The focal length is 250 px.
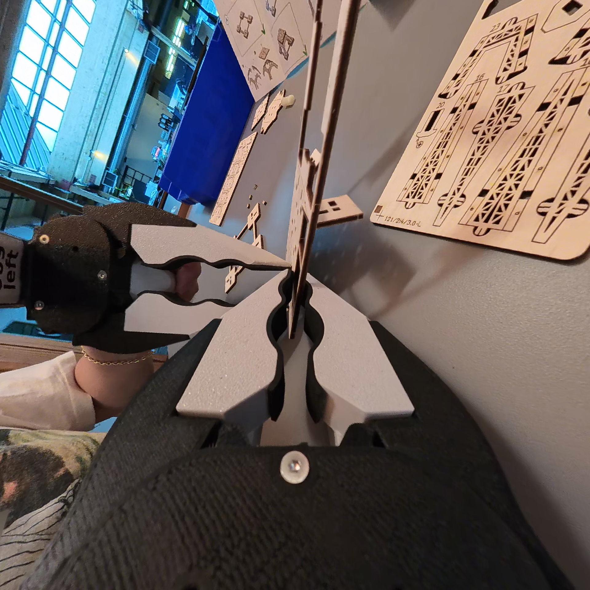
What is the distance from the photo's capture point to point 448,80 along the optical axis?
130mm

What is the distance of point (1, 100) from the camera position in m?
3.46

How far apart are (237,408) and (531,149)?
134 millimetres

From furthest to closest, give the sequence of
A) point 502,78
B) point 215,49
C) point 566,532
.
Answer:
point 215,49, point 502,78, point 566,532

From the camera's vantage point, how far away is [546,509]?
0.07m

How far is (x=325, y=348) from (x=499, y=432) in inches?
2.35

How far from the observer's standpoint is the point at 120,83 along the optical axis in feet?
16.29

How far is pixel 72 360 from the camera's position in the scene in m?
0.36

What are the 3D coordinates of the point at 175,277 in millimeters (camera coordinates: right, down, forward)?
(-97, -14, 200)

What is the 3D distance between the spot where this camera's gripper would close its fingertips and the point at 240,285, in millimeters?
141

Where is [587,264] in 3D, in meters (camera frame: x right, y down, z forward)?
(0.086, -0.009, 0.073)

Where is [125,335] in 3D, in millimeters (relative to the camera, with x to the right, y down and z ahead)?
(-106, 25, 155)

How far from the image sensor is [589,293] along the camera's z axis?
0.07 m

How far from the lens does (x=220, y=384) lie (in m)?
0.07

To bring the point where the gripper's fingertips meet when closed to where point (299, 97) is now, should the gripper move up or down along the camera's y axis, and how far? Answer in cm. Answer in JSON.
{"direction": "up", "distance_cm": 22.6}

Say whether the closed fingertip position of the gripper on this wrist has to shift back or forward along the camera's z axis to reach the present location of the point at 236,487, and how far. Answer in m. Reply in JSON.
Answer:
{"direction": "back", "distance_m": 0.106}

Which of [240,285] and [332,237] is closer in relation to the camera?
[332,237]

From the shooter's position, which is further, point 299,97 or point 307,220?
point 299,97

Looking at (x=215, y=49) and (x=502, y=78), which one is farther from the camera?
(x=215, y=49)

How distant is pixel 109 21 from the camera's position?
4.53m

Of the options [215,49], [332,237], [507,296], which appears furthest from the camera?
[215,49]

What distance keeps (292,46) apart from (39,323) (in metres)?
0.41

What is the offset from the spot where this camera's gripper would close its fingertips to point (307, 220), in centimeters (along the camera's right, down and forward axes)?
(0.6, -1.8, -4.3)

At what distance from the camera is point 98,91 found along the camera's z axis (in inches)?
190.12

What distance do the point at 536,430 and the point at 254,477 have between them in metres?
0.08

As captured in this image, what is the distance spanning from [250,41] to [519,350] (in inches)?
20.03

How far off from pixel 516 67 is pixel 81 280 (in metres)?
0.24
